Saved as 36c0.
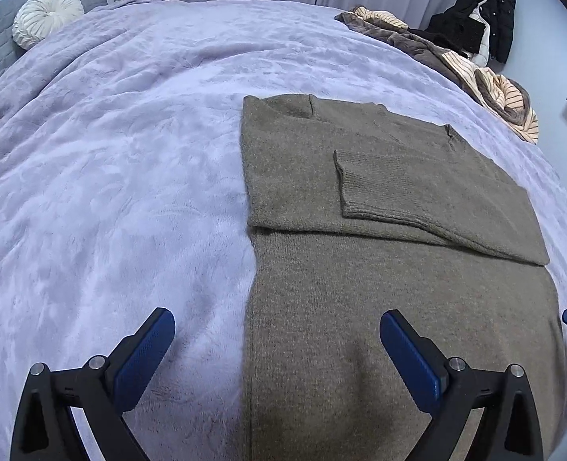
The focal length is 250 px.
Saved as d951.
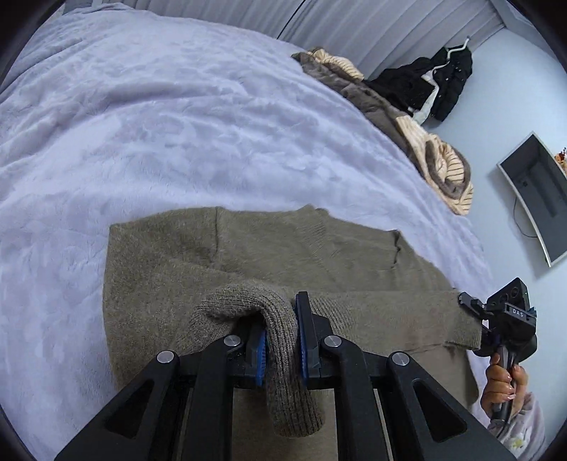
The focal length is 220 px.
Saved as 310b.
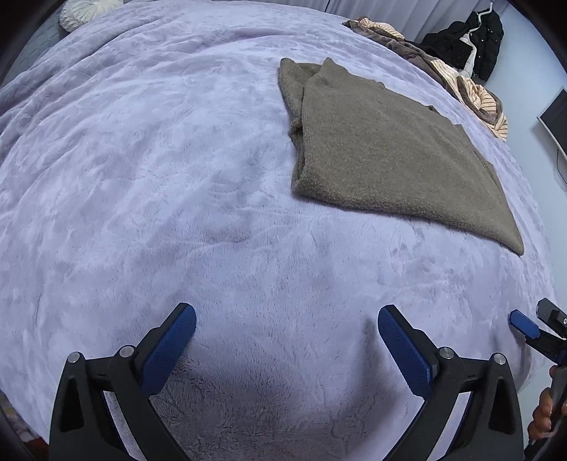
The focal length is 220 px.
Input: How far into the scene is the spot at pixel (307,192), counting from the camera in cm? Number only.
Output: 15.0
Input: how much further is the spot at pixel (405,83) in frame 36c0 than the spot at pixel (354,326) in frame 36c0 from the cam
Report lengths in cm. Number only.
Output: 23.1
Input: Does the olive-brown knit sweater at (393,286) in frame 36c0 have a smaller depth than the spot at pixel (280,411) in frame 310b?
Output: No
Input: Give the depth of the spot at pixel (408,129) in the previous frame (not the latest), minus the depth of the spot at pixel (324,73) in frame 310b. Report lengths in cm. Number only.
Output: 23.2
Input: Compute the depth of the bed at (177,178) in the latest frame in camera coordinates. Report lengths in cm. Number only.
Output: 13.9
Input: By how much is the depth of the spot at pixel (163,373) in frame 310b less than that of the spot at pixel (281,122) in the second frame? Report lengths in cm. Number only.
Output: 20.8
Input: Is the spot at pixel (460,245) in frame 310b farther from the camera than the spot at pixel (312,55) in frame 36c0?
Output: No
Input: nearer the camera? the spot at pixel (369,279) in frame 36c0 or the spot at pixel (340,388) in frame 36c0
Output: spot at pixel (340,388) in frame 36c0
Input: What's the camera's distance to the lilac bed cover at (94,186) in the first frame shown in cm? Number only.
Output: 17.9
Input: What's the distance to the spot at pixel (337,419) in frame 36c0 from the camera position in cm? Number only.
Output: 10.6
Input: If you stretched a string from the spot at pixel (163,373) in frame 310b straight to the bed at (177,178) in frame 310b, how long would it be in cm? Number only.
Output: 12.6
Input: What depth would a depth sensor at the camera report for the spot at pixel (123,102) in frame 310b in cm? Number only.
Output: 16.6
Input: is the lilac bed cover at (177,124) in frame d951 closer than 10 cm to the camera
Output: No
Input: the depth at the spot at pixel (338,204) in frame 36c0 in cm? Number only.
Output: 19.2
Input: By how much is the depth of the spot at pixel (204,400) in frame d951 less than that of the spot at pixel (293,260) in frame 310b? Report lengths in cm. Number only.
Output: 8.4
